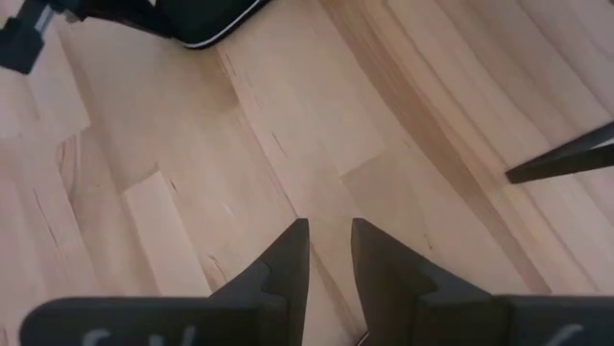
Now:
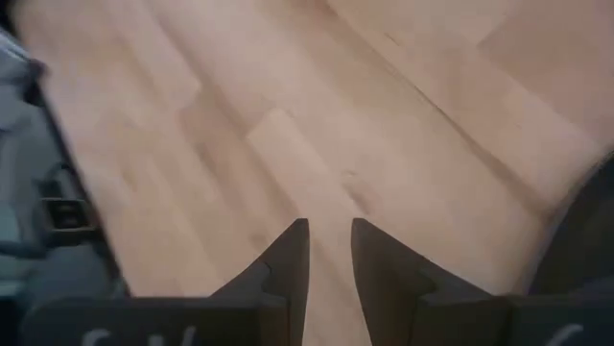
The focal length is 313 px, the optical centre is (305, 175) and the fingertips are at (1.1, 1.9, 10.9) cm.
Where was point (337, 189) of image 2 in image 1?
[195, 269]
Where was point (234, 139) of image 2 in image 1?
[111, 191]
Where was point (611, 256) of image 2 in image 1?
out of view
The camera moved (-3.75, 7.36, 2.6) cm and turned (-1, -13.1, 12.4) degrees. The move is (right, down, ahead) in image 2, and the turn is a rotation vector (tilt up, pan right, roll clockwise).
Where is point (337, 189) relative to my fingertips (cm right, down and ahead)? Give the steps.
Same point in image 1: (195, 269)
Lens distortion: small
Without the rotation = (195, 269) rotated by (1, 13.1, -12.4) degrees = (291, 272)
Parallax in y = 272 - 189 = 83 px
Pixels from centre = 272 - 175 = 97 px
Depth = (focal length × move down - pixels from centre × move ahead) / parallax = (313 × 7.36 - 97 × 2.6) / 83 = (2303.68 - 252.2) / 83 = 2051.48 / 83 = 24.7 cm
Right of the camera = (x - centre x) × depth / focal length = (337 - 305) × 24.7 / 313 = 2.5 cm
Down from the camera = (y - centre y) × depth / focal length = (189 - 175) × 24.7 / 313 = 1.1 cm
Offset = (right, down, depth) - fingertips = (2.5, 1.1, 24.7) - (1.1, 1.9, 10.9) = (1.4, -0.8, 13.8) cm
Between the fingers? no
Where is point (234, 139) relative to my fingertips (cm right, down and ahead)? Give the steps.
Same point in image 1: (111, 191)
Lens distortion: small
Without the rotation = (111, 191) rotated by (1, 13.1, -12.4) degrees = (205, 214)
Parallax in y = 214 - 139 = 75 px
Pixels from centre = 214 - 175 = 39 px
Depth = (focal length × move down - pixels from centre × move ahead) / parallax = (313 × 7.36 - 39 × 2.6) / 75 = (2303.68 - 101.4) / 75 = 2202.28 / 75 = 29.4 cm
Right of the camera = (x - centre x) × depth / focal length = (234 - 305) × 29.4 / 313 = -6.7 cm
Down from the camera = (y - centre y) × depth / focal length = (139 - 175) × 29.4 / 313 = -3.4 cm
Offset = (right, down, depth) - fingertips = (-6.7, -3.4, 29.4) - (1.1, 1.9, 10.9) = (-7.8, -5.3, 18.5) cm
Between the fingers? no
